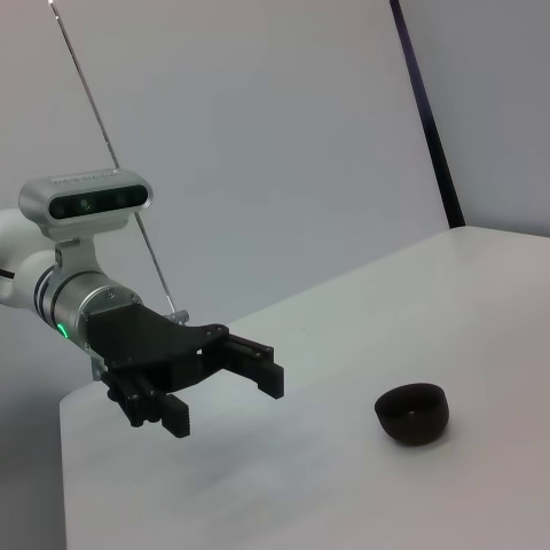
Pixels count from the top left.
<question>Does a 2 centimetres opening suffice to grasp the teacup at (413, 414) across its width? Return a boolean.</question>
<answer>False</answer>
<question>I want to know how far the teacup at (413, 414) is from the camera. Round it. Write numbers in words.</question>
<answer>Fifty-one centimetres.</answer>
